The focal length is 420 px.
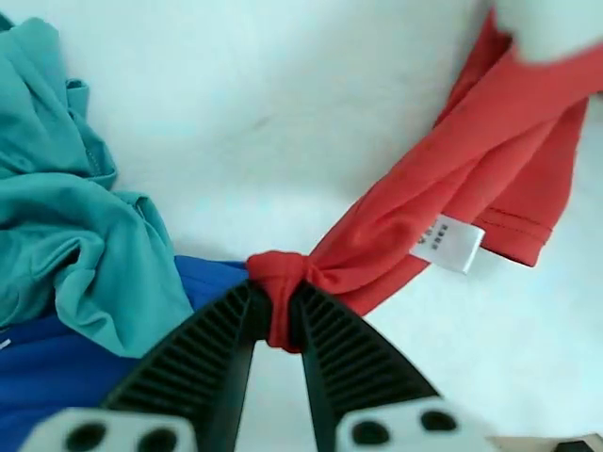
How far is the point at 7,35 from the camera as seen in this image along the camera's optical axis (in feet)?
0.702

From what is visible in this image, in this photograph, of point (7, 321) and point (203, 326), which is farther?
point (7, 321)

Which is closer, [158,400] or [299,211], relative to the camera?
[158,400]

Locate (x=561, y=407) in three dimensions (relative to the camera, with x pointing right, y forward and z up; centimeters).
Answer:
(14.7, 24.0, -10.3)

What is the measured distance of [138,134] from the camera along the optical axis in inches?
9.67

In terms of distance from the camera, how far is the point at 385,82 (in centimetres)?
21.9

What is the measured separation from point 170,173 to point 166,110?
0.035m

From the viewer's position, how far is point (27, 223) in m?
0.211

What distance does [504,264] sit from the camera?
22.9cm

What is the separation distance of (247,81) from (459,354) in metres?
0.193

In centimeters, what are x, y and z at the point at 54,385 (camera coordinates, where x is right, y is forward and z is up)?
(-14.0, 24.2, -9.1)

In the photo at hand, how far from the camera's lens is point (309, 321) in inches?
4.30

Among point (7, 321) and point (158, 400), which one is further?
point (7, 321)

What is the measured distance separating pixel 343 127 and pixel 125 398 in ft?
0.585

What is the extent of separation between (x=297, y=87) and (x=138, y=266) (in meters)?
0.123

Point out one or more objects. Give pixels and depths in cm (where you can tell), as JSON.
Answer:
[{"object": "blue shirt", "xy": [57, 368], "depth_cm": 24.0}, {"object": "crumpled teal shirt", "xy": [66, 217], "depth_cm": 21.4}, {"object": "white care label", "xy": [449, 241]}]

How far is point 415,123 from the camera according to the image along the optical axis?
0.221 metres

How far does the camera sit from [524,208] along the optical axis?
198 millimetres
